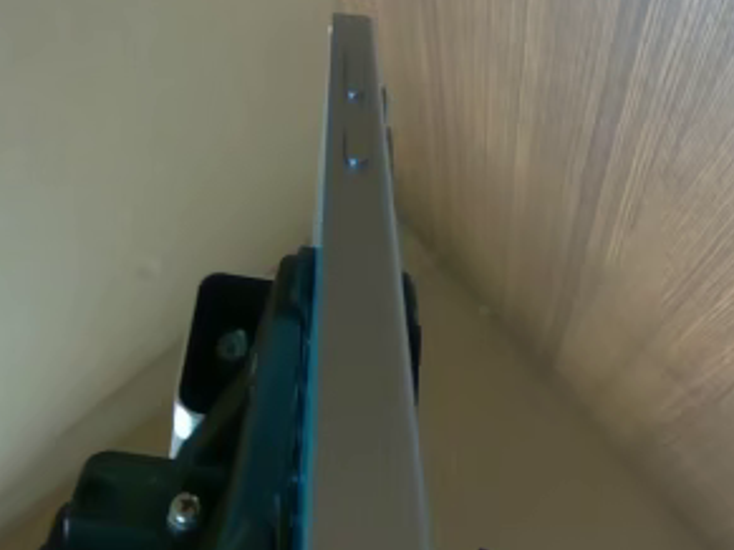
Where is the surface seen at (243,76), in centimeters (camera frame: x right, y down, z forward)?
(-9.4, -15.0, 61.1)

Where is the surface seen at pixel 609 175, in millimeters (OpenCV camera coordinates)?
(136, -57, 468)

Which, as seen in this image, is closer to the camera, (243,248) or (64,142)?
(64,142)

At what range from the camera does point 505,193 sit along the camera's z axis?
61.3 cm

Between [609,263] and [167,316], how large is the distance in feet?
1.45

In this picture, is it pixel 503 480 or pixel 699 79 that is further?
pixel 503 480

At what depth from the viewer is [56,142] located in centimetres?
52.4

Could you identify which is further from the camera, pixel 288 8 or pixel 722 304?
pixel 288 8

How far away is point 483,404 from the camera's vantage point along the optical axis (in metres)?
0.83

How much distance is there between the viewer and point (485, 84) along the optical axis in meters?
0.52

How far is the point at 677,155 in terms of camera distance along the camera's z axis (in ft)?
1.32

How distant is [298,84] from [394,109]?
0.278 ft

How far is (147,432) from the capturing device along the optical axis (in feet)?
3.10

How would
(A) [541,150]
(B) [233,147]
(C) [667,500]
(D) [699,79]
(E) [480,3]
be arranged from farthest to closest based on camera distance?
(C) [667,500], (B) [233,147], (A) [541,150], (E) [480,3], (D) [699,79]

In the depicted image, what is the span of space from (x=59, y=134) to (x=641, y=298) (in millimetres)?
396

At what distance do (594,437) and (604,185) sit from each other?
1.325 ft

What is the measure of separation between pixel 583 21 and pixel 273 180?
0.41m

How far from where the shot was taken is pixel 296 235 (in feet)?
2.87

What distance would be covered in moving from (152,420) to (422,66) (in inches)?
22.23

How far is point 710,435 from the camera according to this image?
602 mm

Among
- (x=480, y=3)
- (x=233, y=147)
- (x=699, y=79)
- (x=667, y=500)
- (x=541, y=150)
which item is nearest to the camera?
(x=699, y=79)

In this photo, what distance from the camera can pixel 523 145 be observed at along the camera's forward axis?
1.755 feet

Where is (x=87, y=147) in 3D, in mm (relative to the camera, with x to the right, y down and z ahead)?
(-191, -87, 548)
